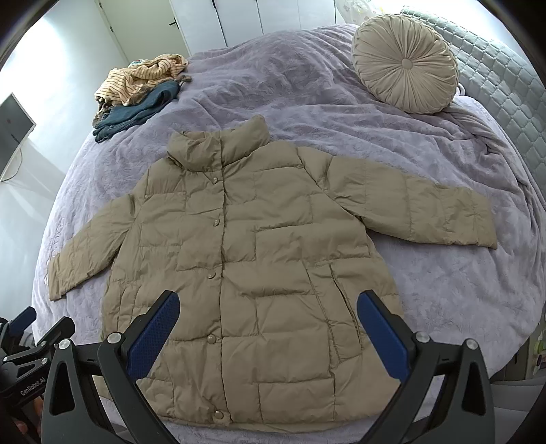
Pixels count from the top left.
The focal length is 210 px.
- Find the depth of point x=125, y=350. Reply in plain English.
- From where the picture was taken, point x=125, y=350 is about 59 mm away.
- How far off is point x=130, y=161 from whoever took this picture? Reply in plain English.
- The depth at point x=130, y=161 is 490 mm.
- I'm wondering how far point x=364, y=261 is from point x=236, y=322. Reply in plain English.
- Point x=236, y=322 and point x=364, y=261 are 213 mm apart.
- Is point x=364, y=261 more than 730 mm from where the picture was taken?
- no
